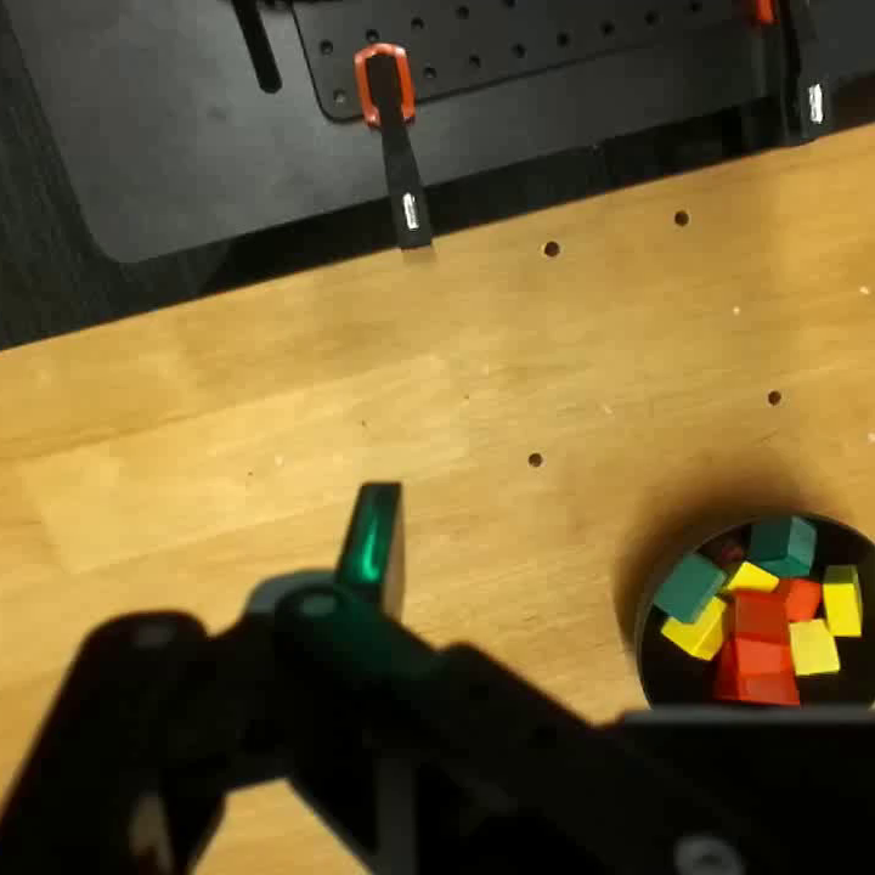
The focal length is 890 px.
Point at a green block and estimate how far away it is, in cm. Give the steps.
Pixel: (696, 579)
Edges: (669, 616), (707, 561)
Apparent size = √((707 - 669)² + (616 - 561)²) = 67 px
Actual size ≈ 4.4 cm
Depth = focal length × actual size / apparent size = 890 × 4.4 / 67 = 58.4 cm
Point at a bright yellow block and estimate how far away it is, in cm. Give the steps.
Pixel: (696, 636)
Edges: (683, 648), (719, 599)
Apparent size = √((719 - 683)² + (648 - 599)²) = 61 px
Actual size ≈ 4.1 cm
Depth = focal length × actual size / apparent size = 890 × 4.1 / 61 = 59.8 cm
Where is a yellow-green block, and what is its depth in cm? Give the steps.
Pixel: (842, 585)
Edges: (842, 565), (842, 636)
Apparent size = 636 - 565 = 71 px
Actual size ≈ 4.5 cm
Depth = focal length × actual size / apparent size = 890 × 4.5 / 71 = 56.4 cm
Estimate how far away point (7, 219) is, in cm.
124.6
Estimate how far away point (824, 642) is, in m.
0.580
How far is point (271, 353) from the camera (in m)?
0.536
